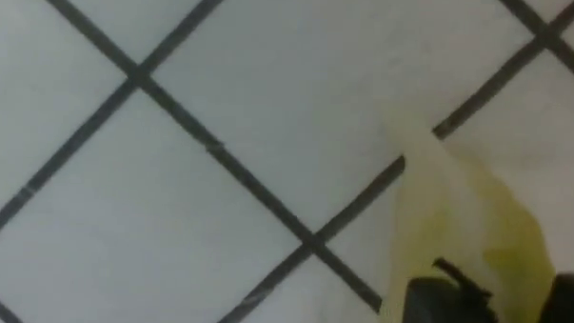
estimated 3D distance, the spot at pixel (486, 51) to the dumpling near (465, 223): 2.5 cm
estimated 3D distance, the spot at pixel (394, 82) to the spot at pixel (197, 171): 3.3 cm
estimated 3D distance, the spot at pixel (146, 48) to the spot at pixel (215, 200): 2.6 cm
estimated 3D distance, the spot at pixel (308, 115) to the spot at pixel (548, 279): 4.2 cm
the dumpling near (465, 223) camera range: 12.9 cm
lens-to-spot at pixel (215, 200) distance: 13.5 cm
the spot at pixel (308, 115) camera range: 13.2 cm
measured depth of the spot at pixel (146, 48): 12.8 cm
